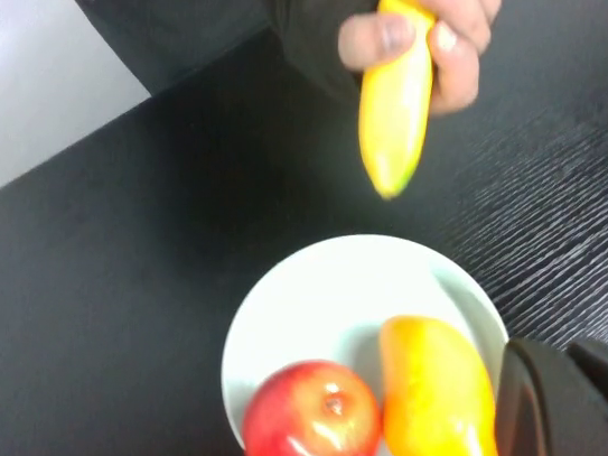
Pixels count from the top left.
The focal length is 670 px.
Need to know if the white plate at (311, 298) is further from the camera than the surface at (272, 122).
no
